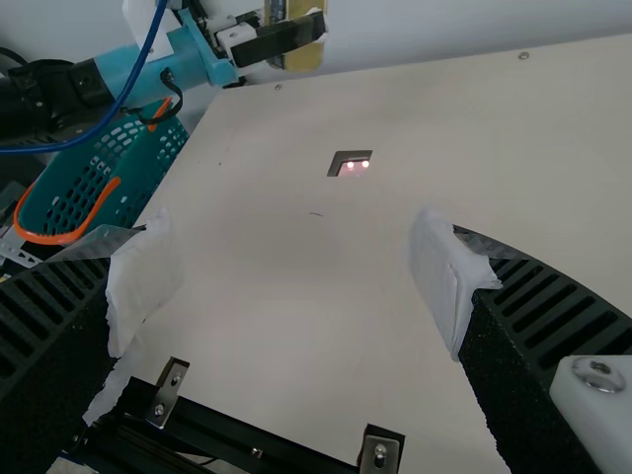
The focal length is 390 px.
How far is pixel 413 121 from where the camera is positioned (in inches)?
22.67

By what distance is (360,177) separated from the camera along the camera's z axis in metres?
0.56

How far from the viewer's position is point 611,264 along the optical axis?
37.4 centimetres

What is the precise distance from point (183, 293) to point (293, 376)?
22.6 centimetres

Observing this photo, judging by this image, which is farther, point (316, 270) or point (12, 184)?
point (12, 184)

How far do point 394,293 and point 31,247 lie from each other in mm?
829

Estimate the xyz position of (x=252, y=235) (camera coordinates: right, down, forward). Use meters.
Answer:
(-0.096, -0.002, 0.576)

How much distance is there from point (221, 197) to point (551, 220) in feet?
1.57

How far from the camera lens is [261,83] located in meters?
0.83

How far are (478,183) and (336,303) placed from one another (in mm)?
231

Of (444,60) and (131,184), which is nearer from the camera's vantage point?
(444,60)

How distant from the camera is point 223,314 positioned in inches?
20.30

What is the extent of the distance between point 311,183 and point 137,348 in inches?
13.49

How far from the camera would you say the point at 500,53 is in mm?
584

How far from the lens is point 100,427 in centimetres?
49.4

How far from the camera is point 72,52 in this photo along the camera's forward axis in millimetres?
944

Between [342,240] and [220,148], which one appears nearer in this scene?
[342,240]

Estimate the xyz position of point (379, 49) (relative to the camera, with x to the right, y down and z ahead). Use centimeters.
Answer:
(11.1, -33.0, 68.1)

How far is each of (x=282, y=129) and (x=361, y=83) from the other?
15.9 cm

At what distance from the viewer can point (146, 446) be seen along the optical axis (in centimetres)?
45.7

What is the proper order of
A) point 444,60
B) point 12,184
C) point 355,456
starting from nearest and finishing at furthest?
point 355,456
point 444,60
point 12,184

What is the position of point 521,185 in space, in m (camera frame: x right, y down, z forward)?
(0.242, -0.061, 0.455)

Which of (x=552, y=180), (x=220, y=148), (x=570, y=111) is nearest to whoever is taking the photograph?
(x=552, y=180)
